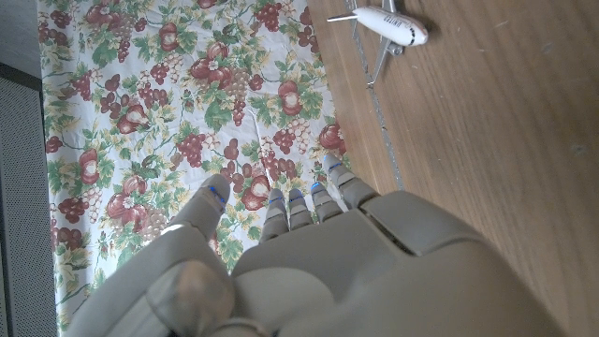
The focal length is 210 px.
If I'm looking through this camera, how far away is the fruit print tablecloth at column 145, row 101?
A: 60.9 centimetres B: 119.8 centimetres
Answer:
A
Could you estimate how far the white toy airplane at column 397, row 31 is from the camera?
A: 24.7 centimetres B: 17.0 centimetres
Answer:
B
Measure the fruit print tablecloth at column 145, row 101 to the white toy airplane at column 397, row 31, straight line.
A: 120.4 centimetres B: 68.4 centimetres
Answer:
B
